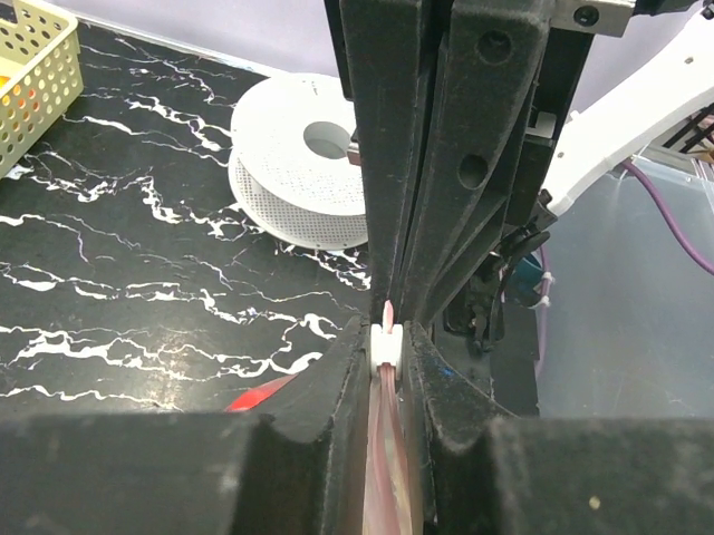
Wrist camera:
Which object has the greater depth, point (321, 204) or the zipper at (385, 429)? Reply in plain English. point (321, 204)
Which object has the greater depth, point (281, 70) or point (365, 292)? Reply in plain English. point (281, 70)
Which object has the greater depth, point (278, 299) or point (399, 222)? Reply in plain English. point (278, 299)
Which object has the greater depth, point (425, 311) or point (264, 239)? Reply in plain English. point (264, 239)
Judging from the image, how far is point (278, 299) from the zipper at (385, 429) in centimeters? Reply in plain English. Just about 36.2 cm.
